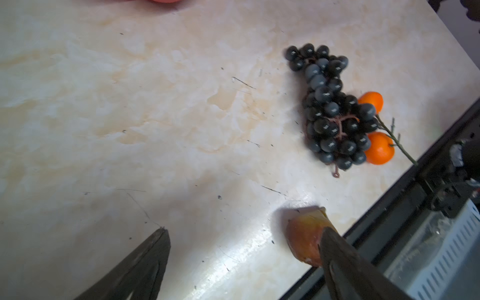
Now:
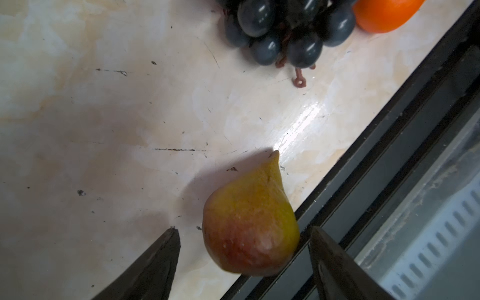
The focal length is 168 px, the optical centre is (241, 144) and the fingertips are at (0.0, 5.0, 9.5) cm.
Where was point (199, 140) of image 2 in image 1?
[283, 188]
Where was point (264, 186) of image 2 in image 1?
[325, 219]
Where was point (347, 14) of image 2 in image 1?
[362, 155]
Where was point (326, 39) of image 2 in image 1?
[354, 161]
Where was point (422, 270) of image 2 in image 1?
out of view
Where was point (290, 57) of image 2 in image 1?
[337, 163]
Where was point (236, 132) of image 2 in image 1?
[302, 190]
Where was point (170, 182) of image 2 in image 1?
[264, 207]
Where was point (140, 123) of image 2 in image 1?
[259, 170]
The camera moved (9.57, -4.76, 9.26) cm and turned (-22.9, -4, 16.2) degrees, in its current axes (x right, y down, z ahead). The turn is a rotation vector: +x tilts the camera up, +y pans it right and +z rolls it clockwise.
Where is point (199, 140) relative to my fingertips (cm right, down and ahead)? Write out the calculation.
Same point in image 1: (283, 188)
Lens distortion: small
Without the rotation = (283, 188) rotated by (22.9, 4, -16.2) degrees = (296, 105)
Shift in x = 296 - 199 = 97 px
Pixels from centre = 296 - 241 = 55 px
Depth = (focal length * move right - pixels from centre * move ahead) / shift = (168 * 9.57 - 55 * 9.26) / 97 = (1607.76 - 509.3) / 97 = 1098.46 / 97 = 11.3 cm
Right of the camera = (x - centre x) * depth / focal length = (199 - 241) * 11.3 / 168 = -2.8 cm
Down from the camera = (y - centre y) * depth / focal length = (140 - 144) * 11.3 / 168 = -0.3 cm
From the fingertips = (right, down, depth) - fingertips = (-2.8, -0.3, 11.3) - (0.0, 5.0, 9.5) = (-2.8, -5.3, 1.8) cm
Between the fingers? no
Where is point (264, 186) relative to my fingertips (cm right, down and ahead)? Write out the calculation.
Same point in image 1: (325, 219)
Lens distortion: small
Without the rotation = (325, 219) rotated by (22.9, 4, -16.2) degrees = (342, 123)
Shift in x = 342 - 264 = 78 px
Pixels from centre = 342 - 241 = 101 px
Depth = (focal length * move right - pixels from centre * move ahead) / shift = (168 * 9.57 - 101 * 9.26) / 78 = (1607.76 - 935.26) / 78 = 672.5 / 78 = 8.6 cm
Right of the camera = (x - centre x) * depth / focal length = (264 - 241) * 8.6 / 168 = 1.2 cm
Down from the camera = (y - centre y) * depth / focal length = (186 - 144) * 8.6 / 168 = 2.1 cm
From the fingertips = (right, down, depth) - fingertips = (1.2, 2.1, 8.6) - (0.0, 5.0, 9.5) = (1.2, -2.9, -0.9) cm
Between the fingers? no
